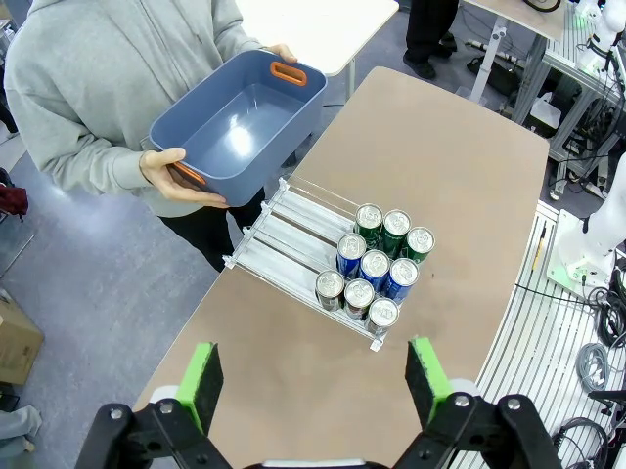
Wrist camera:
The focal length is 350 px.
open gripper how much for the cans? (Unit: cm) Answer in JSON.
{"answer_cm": 4.8}
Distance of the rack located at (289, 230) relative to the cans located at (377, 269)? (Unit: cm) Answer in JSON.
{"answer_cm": 26.3}
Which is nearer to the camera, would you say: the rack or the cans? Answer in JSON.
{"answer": "cans"}
